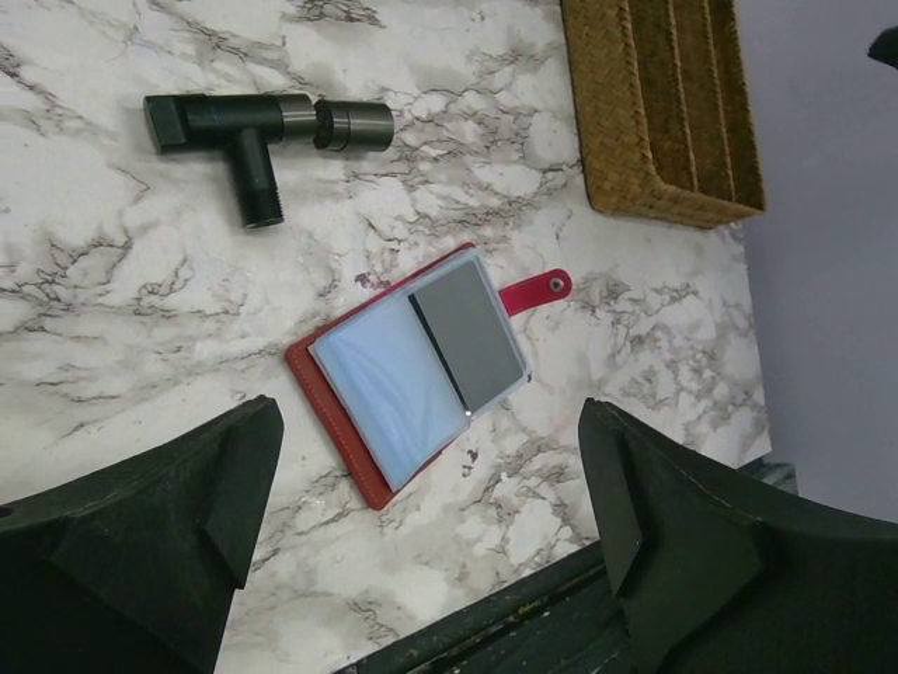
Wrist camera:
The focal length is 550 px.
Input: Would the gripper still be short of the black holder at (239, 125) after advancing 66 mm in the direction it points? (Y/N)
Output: Y.
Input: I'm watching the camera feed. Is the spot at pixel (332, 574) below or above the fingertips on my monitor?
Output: Below.
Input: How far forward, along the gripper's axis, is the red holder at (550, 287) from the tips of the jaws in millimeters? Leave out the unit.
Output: 194
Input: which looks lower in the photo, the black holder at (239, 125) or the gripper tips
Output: The gripper tips.
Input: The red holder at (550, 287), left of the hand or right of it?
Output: right
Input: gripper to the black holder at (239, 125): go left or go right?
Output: left
